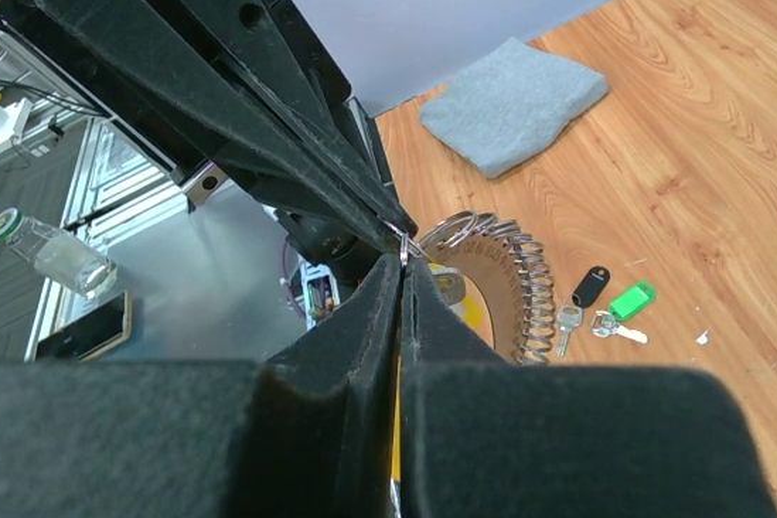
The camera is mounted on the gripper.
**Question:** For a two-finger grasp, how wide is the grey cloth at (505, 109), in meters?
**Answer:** 0.189 meters

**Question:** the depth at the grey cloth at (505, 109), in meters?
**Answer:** 0.701 meters

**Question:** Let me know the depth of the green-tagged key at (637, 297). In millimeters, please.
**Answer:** 518 millimeters

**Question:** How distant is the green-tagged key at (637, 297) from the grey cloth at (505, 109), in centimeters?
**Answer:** 29.3 centimeters

